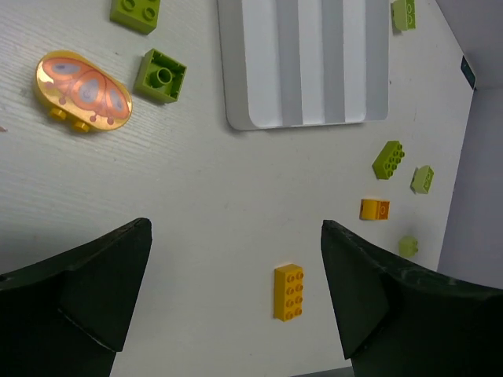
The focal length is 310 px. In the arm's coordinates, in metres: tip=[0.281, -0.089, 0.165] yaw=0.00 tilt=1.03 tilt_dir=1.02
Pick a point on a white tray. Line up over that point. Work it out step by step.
White tray: pixel (275, 82)
Going straight down, the gripper lands at: (125, 201)
Offset right in the image ~ 0.168 m
Offset up in the image ~ 0.128 m
Image right, in the arm's axes = (cos(yaw), sin(yaw)) = (cos(0.00), sin(0.00)) = (1.000, 0.000)
Image up, in the arm's axes = (-sin(yaw), cos(yaw)) = (0.000, 1.000)
Move = offset right * image right + offset up * image up = 0.168 * (1.000, 0.000) + 0.128 * (0.000, 1.000) = (0.168, 0.128) m
Goal = tip + move = (0.281, -0.089) + (0.168, 0.128) = (0.449, 0.039) m
Length of the move = sqrt(0.168**2 + 0.128**2) = 0.211 m
Lined up before the move (within 0.02 m)? 0.211 >= 0.02, so no
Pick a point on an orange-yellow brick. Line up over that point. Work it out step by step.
Orange-yellow brick: pixel (288, 276)
Going straight down, the gripper lands at: (125, 201)
Offset right in the image ~ 0.186 m
Offset up in the image ~ -0.102 m
Image right, in the arm's axes = (cos(yaw), sin(yaw)) = (cos(0.00), sin(0.00)) = (1.000, 0.000)
Image up, in the arm's axes = (-sin(yaw), cos(yaw)) = (0.000, 1.000)
Move = offset right * image right + offset up * image up = 0.186 * (1.000, 0.000) + (-0.102) * (0.000, 1.000) = (0.186, -0.102) m
Goal = tip + move = (0.281, -0.089) + (0.186, -0.102) = (0.467, -0.191) m
Length of the move = sqrt(0.186**2 + (-0.102)**2) = 0.212 m
Lined up before the move (within 0.02 m)? 0.212 >= 0.02, so no
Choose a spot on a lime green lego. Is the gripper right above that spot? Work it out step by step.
Lime green lego: pixel (159, 78)
Going straight down, the gripper lands at: (125, 201)
Offset right in the image ~ 0.026 m
Offset up in the image ~ 0.105 m
Image right, in the arm's axes = (cos(yaw), sin(yaw)) = (cos(0.00), sin(0.00)) = (1.000, 0.000)
Image up, in the arm's axes = (-sin(yaw), cos(yaw)) = (0.000, 1.000)
Move = offset right * image right + offset up * image up = 0.026 * (1.000, 0.000) + 0.105 * (0.000, 1.000) = (0.026, 0.105) m
Goal = tip + move = (0.281, -0.089) + (0.026, 0.105) = (0.307, 0.016) m
Length of the move = sqrt(0.026**2 + 0.105**2) = 0.108 m
Lined up (within 0.02 m)? 0.108 >= 0.02, so no
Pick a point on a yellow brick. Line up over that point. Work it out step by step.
Yellow brick: pixel (372, 210)
Going straight down, the gripper lands at: (125, 201)
Offset right in the image ~ 0.374 m
Offset up in the image ~ -0.035 m
Image right, in the arm's axes = (cos(yaw), sin(yaw)) = (cos(0.00), sin(0.00)) = (1.000, 0.000)
Image up, in the arm's axes = (-sin(yaw), cos(yaw)) = (0.000, 1.000)
Move = offset right * image right + offset up * image up = 0.374 * (1.000, 0.000) + (-0.035) * (0.000, 1.000) = (0.374, -0.035) m
Goal = tip + move = (0.281, -0.089) + (0.374, -0.035) = (0.655, -0.124) m
Length of the move = sqrt(0.374**2 + (-0.035)**2) = 0.376 m
Lined up before the move (within 0.02 m)? 0.376 >= 0.02, so no
